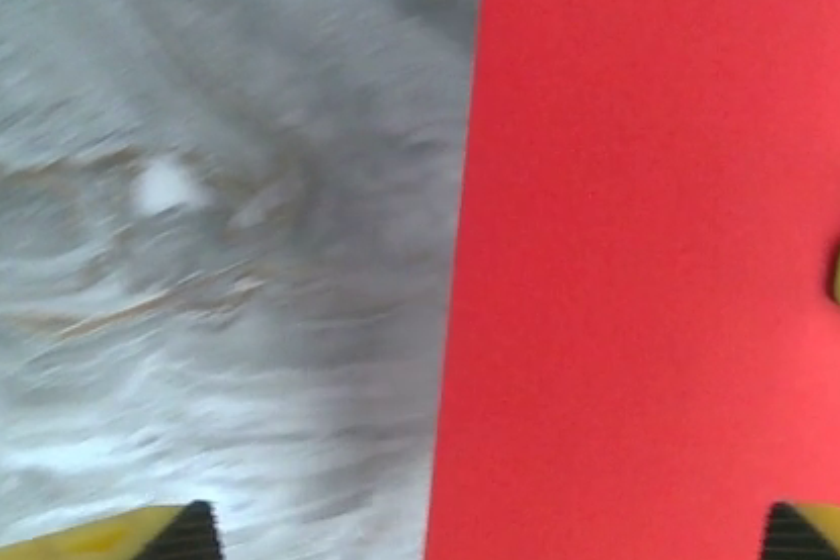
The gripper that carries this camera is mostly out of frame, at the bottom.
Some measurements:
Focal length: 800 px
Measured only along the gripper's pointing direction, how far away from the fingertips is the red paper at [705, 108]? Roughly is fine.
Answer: Approximately 13 cm
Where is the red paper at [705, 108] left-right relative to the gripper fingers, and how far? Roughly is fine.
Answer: 5 cm to the right
